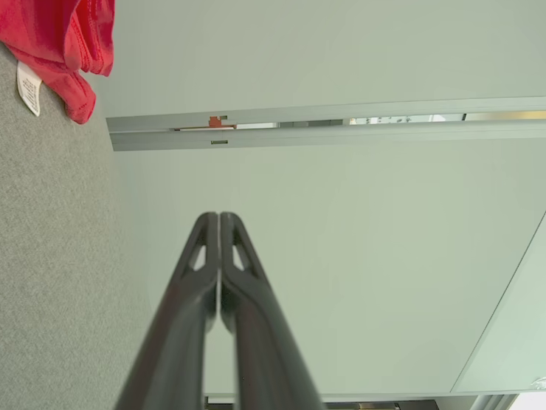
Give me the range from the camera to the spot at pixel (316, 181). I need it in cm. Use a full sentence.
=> From where the picture was taken, the spot at pixel (316, 181) is about 81.3 centimetres away.
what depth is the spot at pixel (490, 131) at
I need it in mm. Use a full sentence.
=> From the viewpoint of this photo, the spot at pixel (490, 131) is 779 millimetres away.
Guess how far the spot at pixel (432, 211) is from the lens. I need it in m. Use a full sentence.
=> The depth of the spot at pixel (432, 211) is 0.883 metres.
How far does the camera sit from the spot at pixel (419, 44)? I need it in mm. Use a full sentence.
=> The spot at pixel (419, 44) sits 680 millimetres from the camera.
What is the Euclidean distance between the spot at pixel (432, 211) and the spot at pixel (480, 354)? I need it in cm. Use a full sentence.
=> Taking depth into account, the spot at pixel (432, 211) and the spot at pixel (480, 354) are 59.1 centimetres apart.
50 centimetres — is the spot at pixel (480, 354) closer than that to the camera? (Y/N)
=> N
